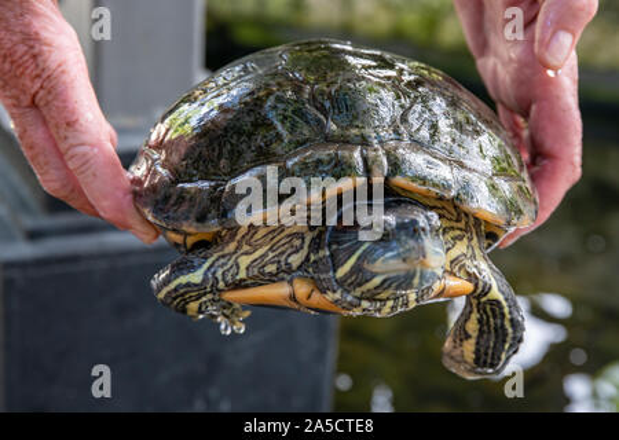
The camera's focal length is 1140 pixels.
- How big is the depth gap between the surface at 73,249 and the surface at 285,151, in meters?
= 0.207
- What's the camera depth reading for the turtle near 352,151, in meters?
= 0.467
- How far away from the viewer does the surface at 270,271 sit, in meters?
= 0.483
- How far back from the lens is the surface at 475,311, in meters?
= 0.515
